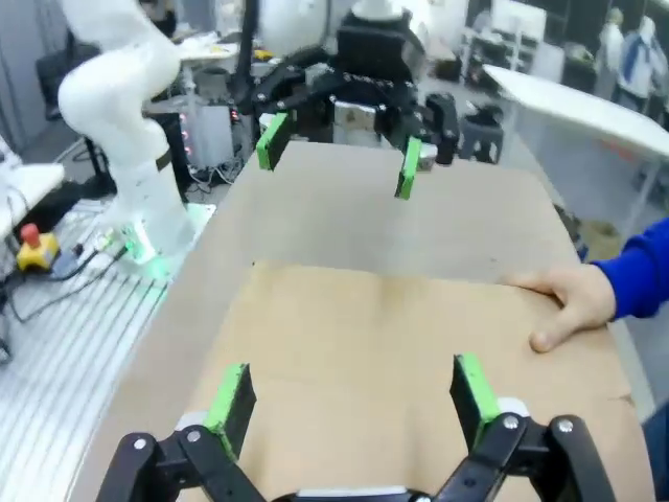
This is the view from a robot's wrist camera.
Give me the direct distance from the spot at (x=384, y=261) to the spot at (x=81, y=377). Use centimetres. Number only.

49.1

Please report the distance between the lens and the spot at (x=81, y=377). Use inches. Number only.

18.6

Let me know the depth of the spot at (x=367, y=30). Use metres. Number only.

0.249

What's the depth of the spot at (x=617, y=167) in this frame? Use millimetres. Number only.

2956

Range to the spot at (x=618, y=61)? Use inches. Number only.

130.7

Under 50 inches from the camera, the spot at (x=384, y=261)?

Yep.

